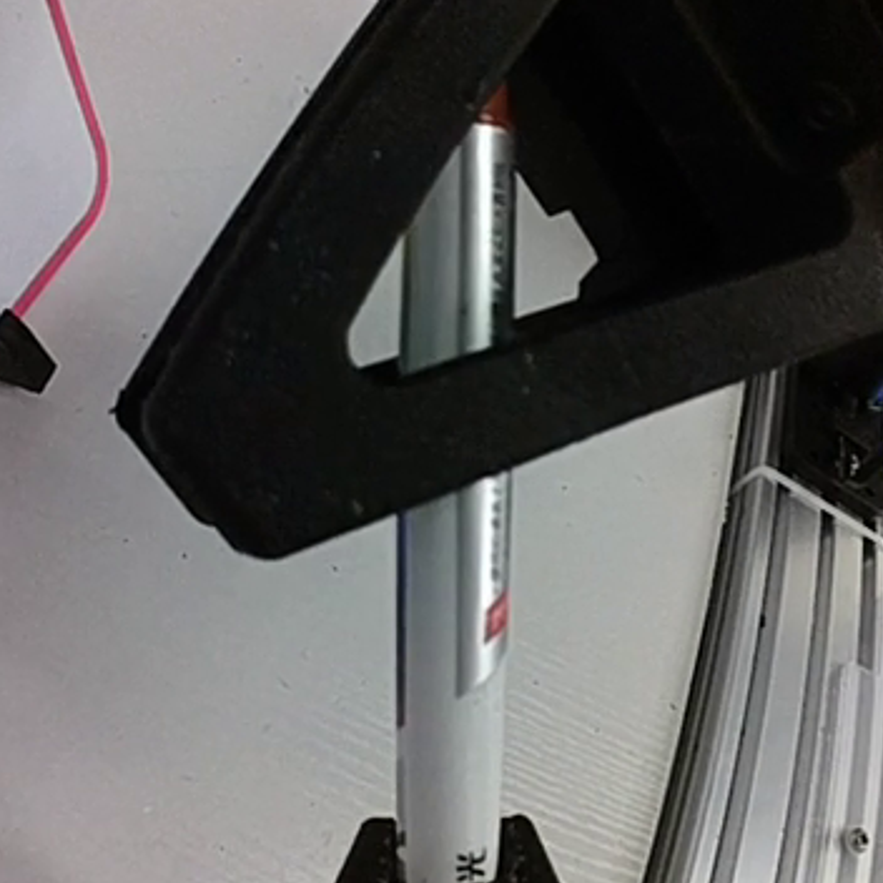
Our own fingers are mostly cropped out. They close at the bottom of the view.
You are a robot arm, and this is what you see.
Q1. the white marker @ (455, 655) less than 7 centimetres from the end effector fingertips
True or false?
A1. true

